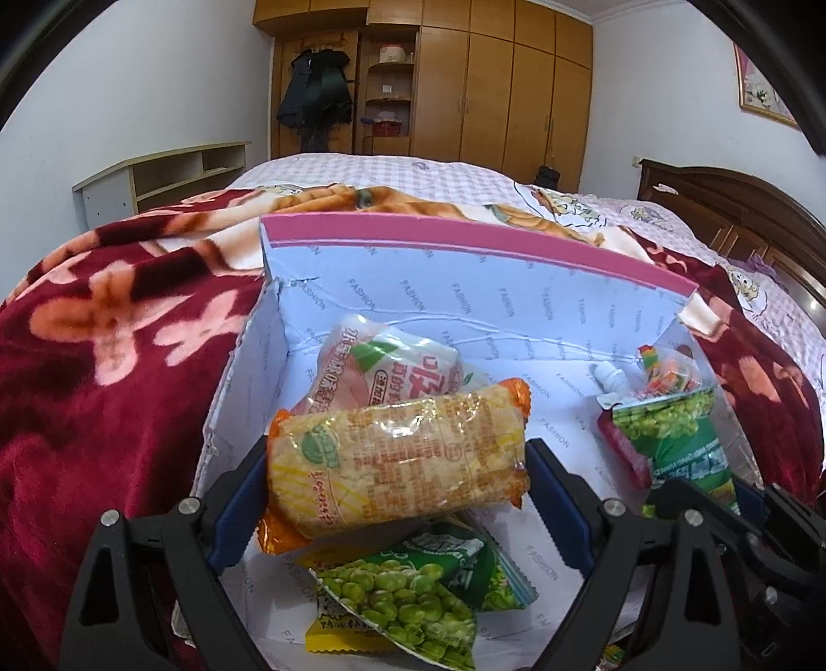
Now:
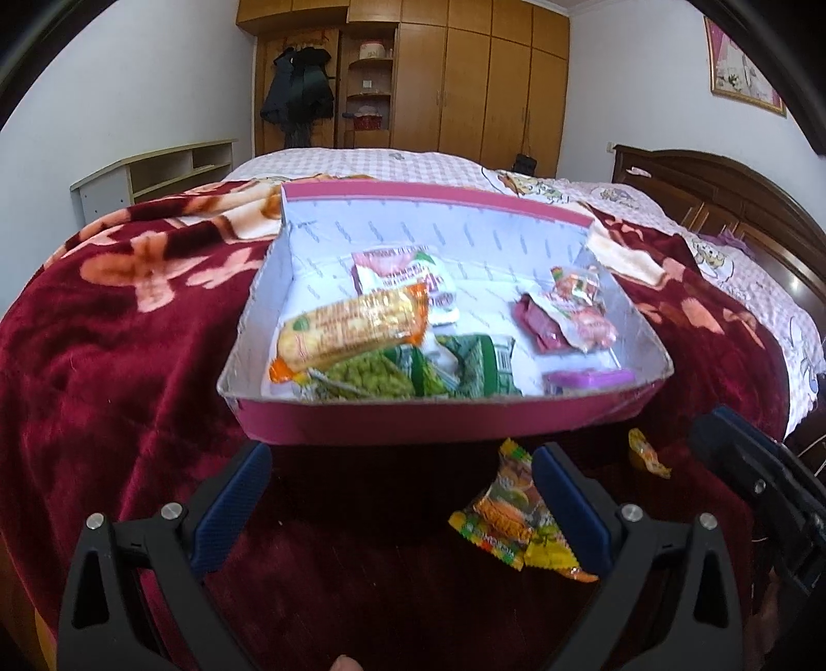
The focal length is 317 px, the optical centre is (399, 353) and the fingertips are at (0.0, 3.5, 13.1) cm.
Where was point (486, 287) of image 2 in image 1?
[558, 372]
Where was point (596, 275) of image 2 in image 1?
[695, 364]
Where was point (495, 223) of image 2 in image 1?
[586, 289]
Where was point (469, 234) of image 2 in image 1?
[548, 303]
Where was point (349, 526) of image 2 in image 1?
out of view
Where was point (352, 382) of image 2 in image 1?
[380, 613]
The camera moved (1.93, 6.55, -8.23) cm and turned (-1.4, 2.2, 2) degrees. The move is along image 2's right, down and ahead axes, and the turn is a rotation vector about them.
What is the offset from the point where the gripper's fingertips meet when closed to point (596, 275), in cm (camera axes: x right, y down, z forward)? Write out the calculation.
Match in image 1: (695, 364)
Lens distortion: too large to triangulate
Estimated depth: about 22.2 cm
Right of the camera: about 16.5 cm
Down from the camera: about -6.5 cm
Offset = (right, down, depth) - fingertips = (16.5, -6.5, 22.2) - (0.0, 3.5, 13.1) = (16.5, -10.0, 9.1) cm
Between the fingers? no
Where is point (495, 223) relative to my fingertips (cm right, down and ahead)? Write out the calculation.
Match in image 1: (586, 289)
Lens distortion: too large to triangulate
Estimated depth: about 24.5 cm
Right of the camera: about 8.2 cm
Down from the camera: about -11.0 cm
Offset = (right, down, depth) - fingertips = (8.2, -11.0, 24.5) - (0.0, 3.5, 13.1) = (8.2, -14.5, 11.4) cm
Between the fingers? no
